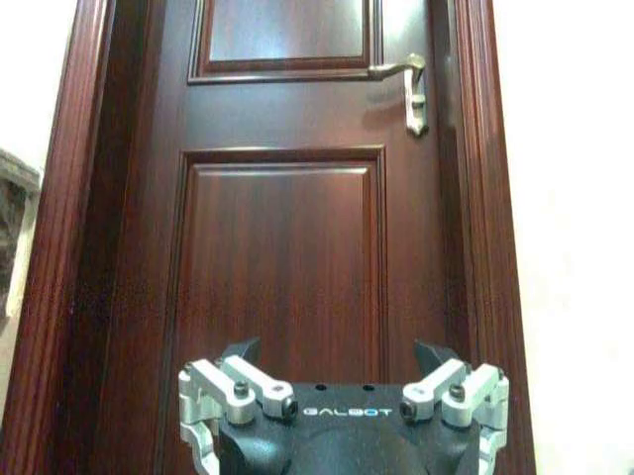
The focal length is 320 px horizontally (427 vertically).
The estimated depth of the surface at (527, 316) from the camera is 51.5 centimetres.
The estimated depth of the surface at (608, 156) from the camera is 55.5 centimetres.
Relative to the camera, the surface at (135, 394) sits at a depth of 62.3 centimetres.
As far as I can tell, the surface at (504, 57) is 59.8 centimetres from the camera.
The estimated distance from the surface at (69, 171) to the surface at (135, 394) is 33.5 centimetres.
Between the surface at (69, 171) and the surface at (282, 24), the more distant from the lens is the surface at (282, 24).
